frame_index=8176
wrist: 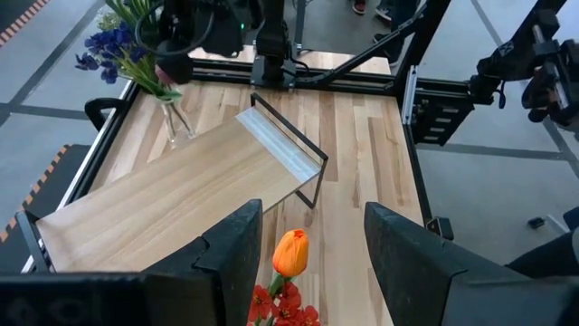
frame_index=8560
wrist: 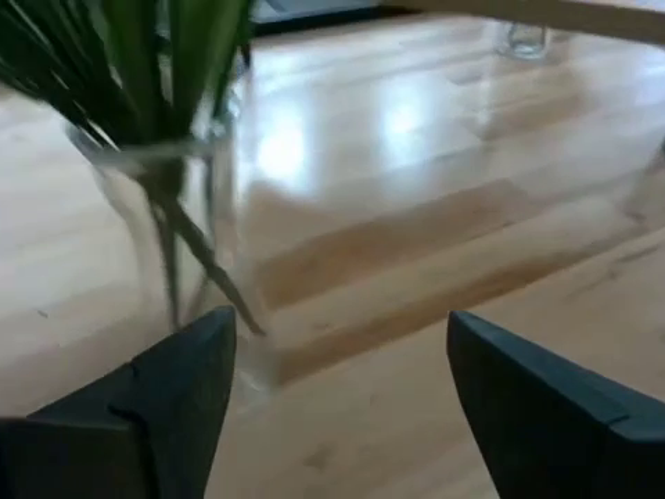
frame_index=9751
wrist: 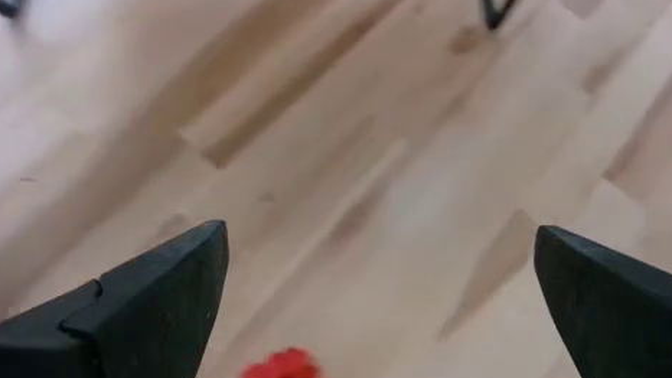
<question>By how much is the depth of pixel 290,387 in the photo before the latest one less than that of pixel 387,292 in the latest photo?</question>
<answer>11.1 cm.</answer>
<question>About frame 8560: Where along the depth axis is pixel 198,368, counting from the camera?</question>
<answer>7.7 cm.</answer>
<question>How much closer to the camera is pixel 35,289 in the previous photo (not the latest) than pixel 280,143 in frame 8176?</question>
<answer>29.2 cm.</answer>
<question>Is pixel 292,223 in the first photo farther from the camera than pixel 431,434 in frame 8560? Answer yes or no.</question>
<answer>Yes.</answer>
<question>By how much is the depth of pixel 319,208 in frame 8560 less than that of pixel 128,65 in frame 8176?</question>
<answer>18.9 cm.</answer>
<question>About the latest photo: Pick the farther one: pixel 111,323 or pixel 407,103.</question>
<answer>Pixel 407,103.</answer>
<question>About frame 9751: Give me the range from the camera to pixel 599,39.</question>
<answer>40.7 cm.</answer>
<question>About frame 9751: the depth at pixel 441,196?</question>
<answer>35.3 cm.</answer>
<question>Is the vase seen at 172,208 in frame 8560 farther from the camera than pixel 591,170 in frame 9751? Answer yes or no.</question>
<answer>No.</answer>
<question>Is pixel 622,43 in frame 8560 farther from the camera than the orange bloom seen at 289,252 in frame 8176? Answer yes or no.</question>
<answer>Yes.</answer>
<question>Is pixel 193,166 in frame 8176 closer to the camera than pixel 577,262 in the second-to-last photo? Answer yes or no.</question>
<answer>No.</answer>
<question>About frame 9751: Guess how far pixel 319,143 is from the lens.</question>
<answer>35.7 cm.</answer>
